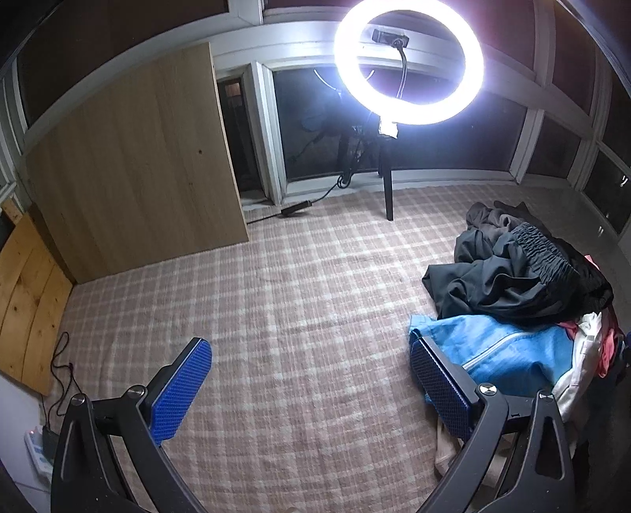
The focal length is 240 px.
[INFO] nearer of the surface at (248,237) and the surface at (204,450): the surface at (204,450)
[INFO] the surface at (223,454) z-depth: 22.9 cm
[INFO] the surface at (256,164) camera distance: 55.5 cm
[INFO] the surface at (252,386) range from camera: 29.7 cm
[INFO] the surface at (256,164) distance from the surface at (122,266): 41.9 cm
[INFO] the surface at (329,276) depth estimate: 41.6 cm
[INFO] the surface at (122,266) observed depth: 44.7 cm
